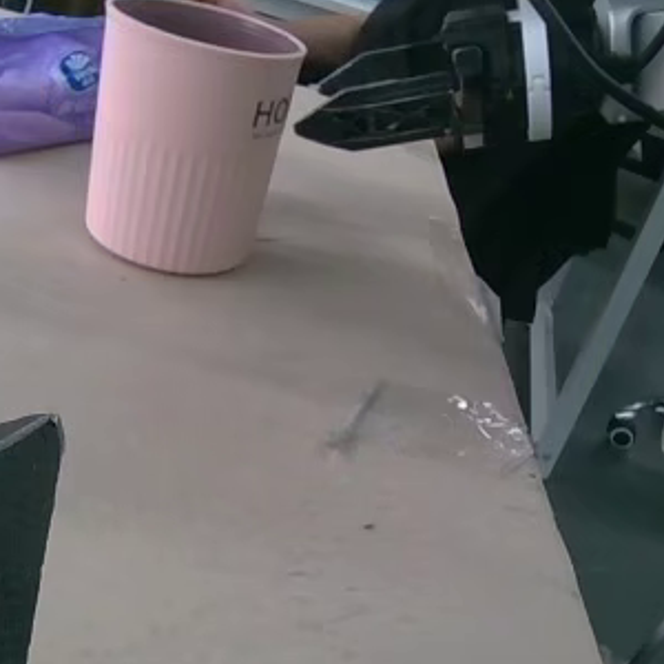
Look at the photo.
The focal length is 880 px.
1. Please, the length of the mug?
A. 2.1 inches
B. 1.0 inches
C. 4.6 inches
D. 0.5 inches
C. 4.6 inches
2. Please work out how wide the mug is.
A. 1.3 inches
B. 6.0 inches
C. 2.8 inches
C. 2.8 inches
